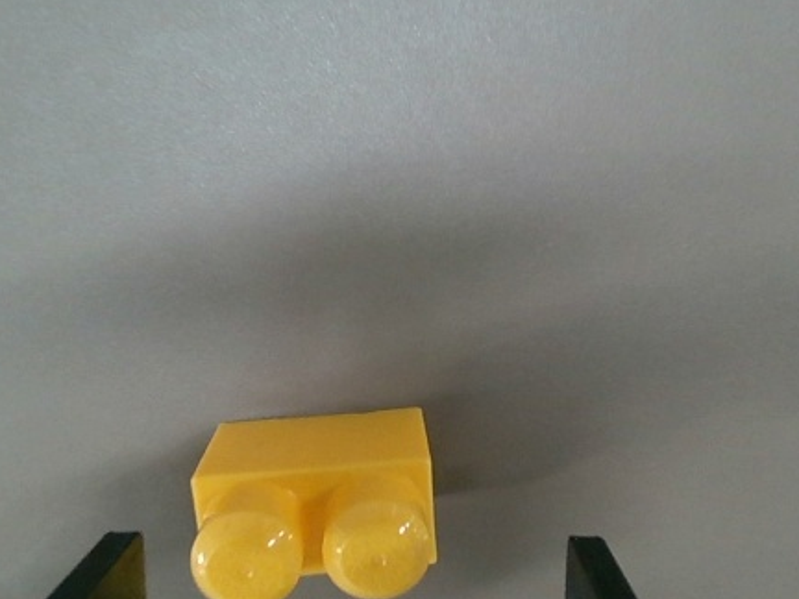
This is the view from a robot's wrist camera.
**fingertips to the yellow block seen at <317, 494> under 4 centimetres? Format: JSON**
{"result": true}

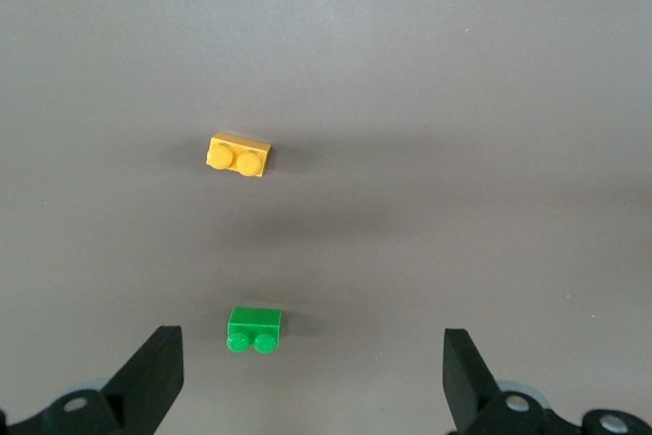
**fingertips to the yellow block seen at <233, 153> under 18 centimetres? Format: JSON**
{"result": false}

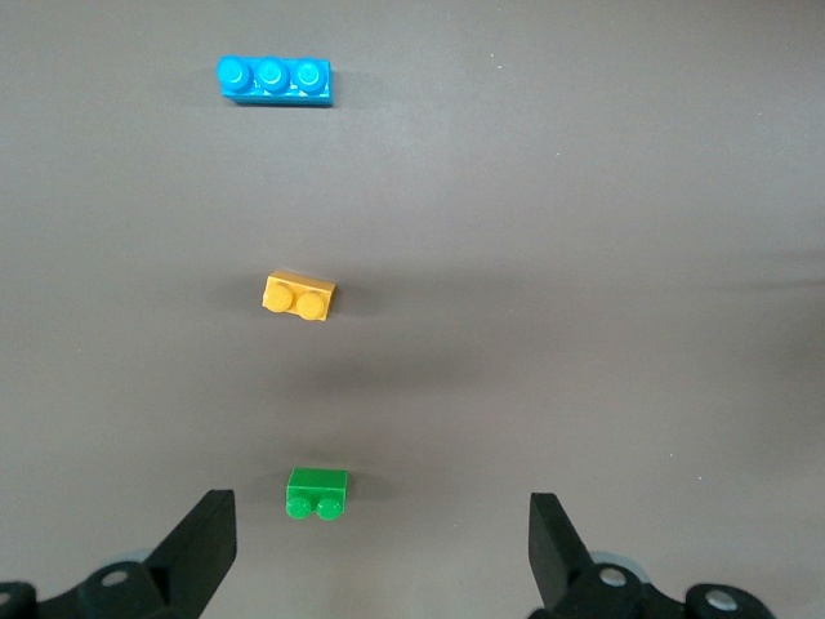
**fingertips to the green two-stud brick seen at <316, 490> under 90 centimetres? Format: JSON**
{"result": true}

